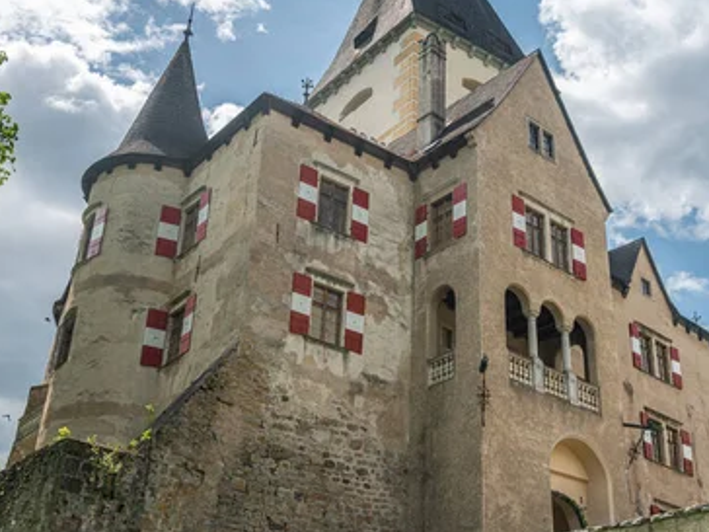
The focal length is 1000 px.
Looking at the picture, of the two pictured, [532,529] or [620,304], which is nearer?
[532,529]

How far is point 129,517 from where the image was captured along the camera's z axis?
657 inches

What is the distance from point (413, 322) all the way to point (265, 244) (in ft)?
13.2

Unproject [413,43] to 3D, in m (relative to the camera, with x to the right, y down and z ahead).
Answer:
(1.87, -6.99, 31.12)

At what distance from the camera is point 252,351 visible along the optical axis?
64.8 ft

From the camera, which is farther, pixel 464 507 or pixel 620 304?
pixel 620 304

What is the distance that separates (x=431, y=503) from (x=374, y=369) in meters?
3.08

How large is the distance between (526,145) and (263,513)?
11243 millimetres

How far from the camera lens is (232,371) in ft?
63.2

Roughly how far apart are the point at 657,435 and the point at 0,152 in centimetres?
1944

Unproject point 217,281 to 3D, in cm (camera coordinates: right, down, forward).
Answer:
(-289, 32, 2140)

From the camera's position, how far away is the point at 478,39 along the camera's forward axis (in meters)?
34.0

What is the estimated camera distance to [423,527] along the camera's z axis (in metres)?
20.4

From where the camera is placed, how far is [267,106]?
73.4 feet

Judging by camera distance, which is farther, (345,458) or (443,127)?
(443,127)

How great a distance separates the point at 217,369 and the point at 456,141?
27.3ft

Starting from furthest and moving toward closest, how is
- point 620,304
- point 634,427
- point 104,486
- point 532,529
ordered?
point 620,304 → point 634,427 → point 532,529 → point 104,486

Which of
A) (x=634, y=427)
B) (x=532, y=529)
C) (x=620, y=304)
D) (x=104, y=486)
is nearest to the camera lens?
(x=104, y=486)

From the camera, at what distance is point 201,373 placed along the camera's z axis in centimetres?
2044

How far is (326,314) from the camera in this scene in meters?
21.6

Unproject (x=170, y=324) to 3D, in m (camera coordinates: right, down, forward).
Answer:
(-4.10, 1.30, 22.76)

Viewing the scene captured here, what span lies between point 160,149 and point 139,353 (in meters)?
5.45

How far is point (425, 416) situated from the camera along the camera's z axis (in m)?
21.3
